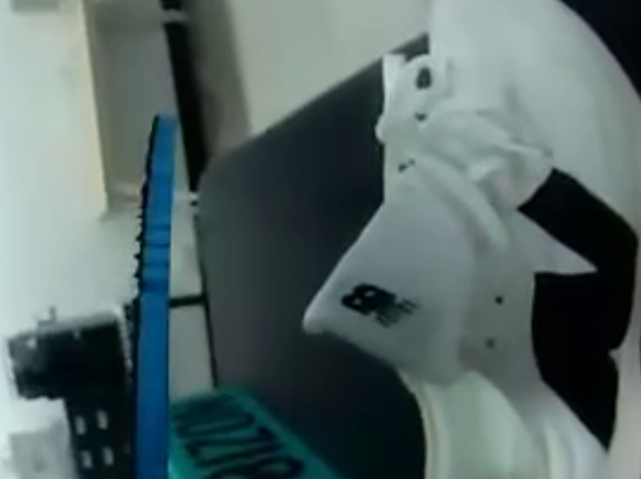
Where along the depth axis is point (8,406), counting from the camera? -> Roughly 246.2 centimeters
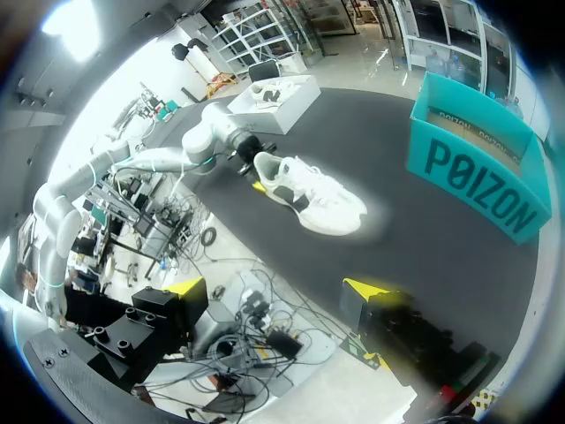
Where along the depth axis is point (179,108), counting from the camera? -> Roughly 210.3 centimeters
